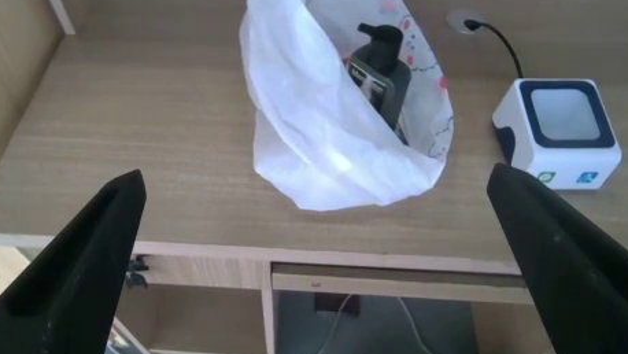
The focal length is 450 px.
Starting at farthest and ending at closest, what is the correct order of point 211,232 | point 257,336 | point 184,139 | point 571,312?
point 257,336 → point 184,139 → point 211,232 → point 571,312

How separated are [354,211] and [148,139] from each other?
0.830 ft

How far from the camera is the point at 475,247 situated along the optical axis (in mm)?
480

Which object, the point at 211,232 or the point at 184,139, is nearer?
the point at 211,232

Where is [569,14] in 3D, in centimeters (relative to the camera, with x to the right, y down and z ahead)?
(38.3, -24.4, 74.2)

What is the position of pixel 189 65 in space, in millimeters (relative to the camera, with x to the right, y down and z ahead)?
(-169, -150, 609)

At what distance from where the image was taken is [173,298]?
100.5 centimetres

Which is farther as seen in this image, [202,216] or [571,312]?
[202,216]

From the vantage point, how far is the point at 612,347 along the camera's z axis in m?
0.085

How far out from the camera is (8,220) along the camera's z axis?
446mm

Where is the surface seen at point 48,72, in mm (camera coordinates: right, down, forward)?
(-353, -140, 580)

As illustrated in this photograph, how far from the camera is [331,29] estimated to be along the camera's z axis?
2.069 feet

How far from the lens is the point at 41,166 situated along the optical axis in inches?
19.27

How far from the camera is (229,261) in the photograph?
0.512m

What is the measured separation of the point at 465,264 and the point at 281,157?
21.6 cm

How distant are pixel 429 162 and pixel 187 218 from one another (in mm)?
252

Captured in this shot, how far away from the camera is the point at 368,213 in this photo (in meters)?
0.491

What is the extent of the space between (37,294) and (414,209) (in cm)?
44.9

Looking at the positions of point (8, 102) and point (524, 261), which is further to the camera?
point (8, 102)

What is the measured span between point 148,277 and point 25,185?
175 mm

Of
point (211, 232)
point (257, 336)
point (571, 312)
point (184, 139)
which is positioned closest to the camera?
point (571, 312)

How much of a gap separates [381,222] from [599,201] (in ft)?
0.815

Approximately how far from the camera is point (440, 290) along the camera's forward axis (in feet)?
1.859
